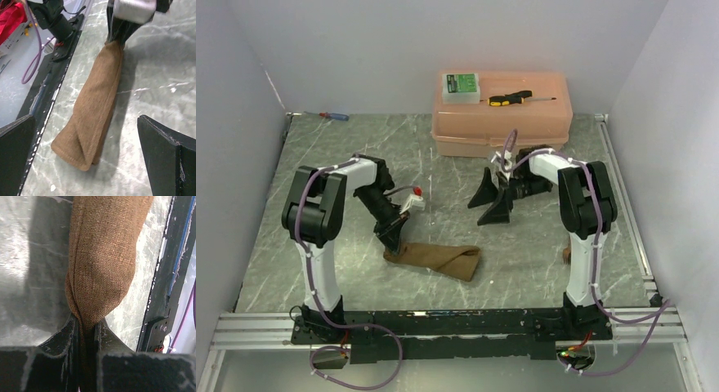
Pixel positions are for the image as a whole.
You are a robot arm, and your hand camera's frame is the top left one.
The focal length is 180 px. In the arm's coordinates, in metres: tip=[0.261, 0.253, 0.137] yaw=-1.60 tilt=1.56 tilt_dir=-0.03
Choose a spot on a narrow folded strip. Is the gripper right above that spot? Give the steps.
Narrow folded strip: pixel (96, 106)
Where the gripper would land: (139, 164)
Gap right in the image ≈ -0.039 m
Gap up in the image ≈ 0.085 m
Image right, in the arm's axes = (cos(yaw), sin(yaw)) = (cos(-1.60), sin(-1.60)) = (-0.029, -1.000)
Image up, in the arm's axes = (-sin(yaw), cos(yaw)) = (1.000, -0.029)
Move = gap right × image right + gap up × image up = -0.039 × (-0.029, -1.000) + 0.085 × (1.000, -0.029) = (0.086, 0.037) m
Goal = tip + move = (0.261, 0.253) + (0.086, 0.037) = (0.347, 0.290) m
Length of the move = √(0.086² + 0.037²) = 0.094 m
Lined up (within 0.02 m)? 0.094 ≥ 0.02, so no
